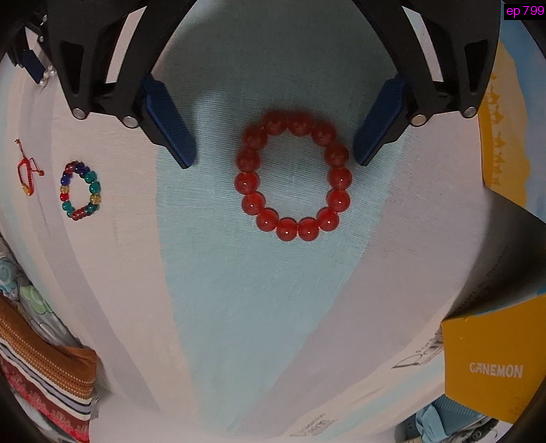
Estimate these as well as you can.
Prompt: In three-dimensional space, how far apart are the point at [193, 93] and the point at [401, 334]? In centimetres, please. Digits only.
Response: 30.0

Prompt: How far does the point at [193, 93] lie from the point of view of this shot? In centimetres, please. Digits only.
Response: 9.8

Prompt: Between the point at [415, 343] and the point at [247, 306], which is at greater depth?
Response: point at [415, 343]

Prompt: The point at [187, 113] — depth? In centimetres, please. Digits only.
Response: 10.4

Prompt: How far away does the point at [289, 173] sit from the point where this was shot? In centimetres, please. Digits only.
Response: 11.7

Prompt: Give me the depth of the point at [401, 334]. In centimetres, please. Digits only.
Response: 18.7

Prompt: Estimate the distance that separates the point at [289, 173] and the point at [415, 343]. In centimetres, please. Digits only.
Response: 28.2

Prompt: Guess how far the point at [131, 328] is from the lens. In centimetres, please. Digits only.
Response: 22.1

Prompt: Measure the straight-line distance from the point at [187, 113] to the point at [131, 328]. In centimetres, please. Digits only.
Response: 29.7

